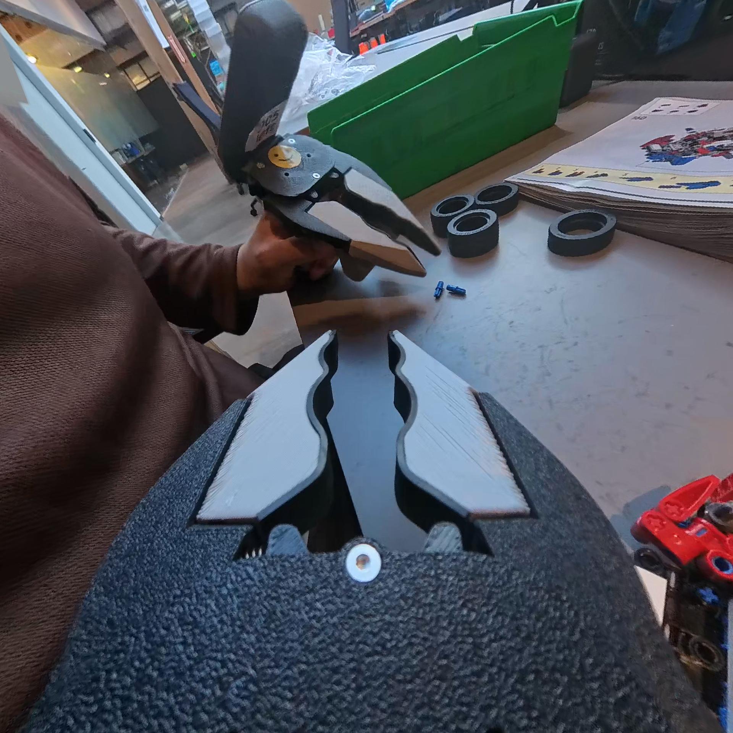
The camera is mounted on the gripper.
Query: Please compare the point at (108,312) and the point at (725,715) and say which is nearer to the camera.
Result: the point at (725,715)
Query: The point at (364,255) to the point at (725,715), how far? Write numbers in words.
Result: two hundred fifty-seven millimetres
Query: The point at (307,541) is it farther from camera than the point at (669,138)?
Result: no
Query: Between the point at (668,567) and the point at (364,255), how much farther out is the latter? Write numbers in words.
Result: one hundred thirty-five millimetres
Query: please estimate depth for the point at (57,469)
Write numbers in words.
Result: one hundred twenty-four millimetres
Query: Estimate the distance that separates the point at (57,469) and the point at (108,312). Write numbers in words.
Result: ninety millimetres
